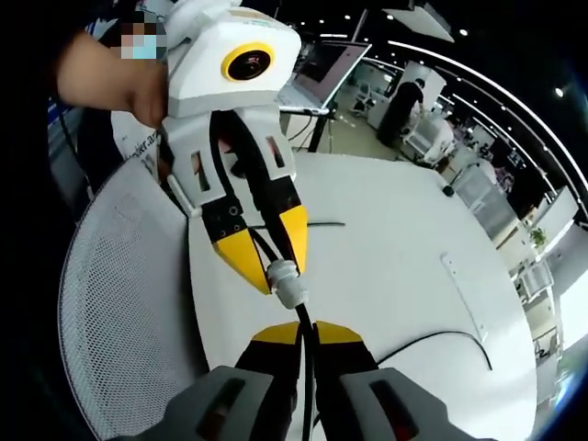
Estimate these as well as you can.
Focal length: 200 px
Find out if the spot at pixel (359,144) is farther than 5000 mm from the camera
No.
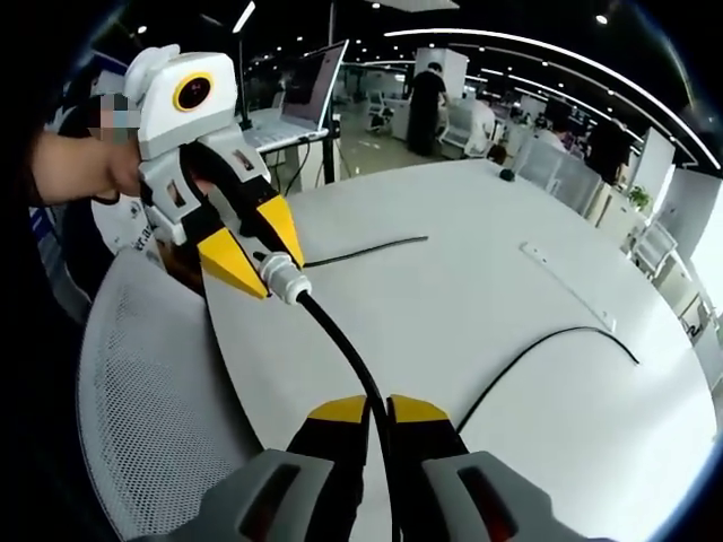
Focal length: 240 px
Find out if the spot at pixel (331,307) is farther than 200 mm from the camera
Yes.
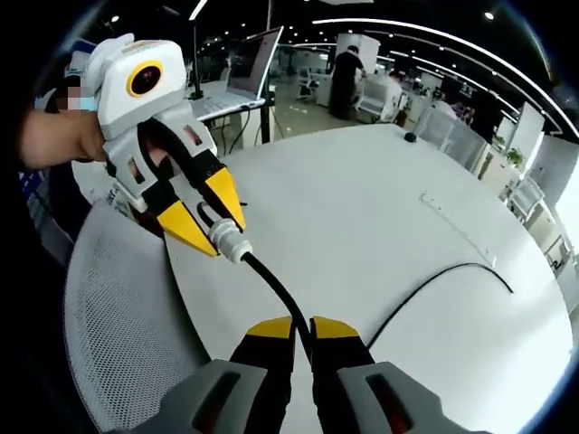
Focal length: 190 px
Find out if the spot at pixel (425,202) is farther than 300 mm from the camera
Yes.
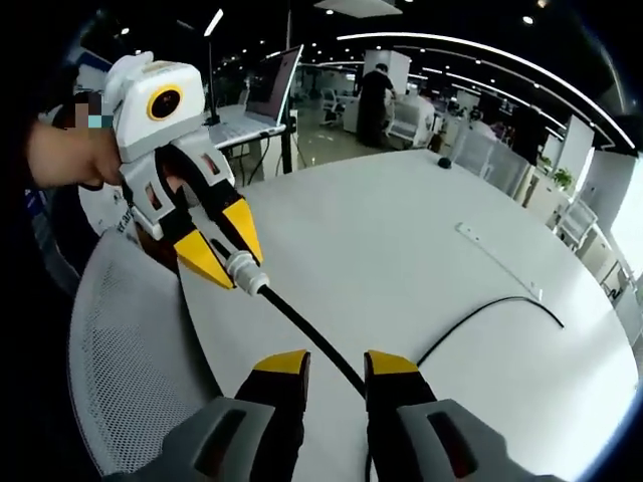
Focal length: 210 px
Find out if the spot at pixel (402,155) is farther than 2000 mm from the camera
No.
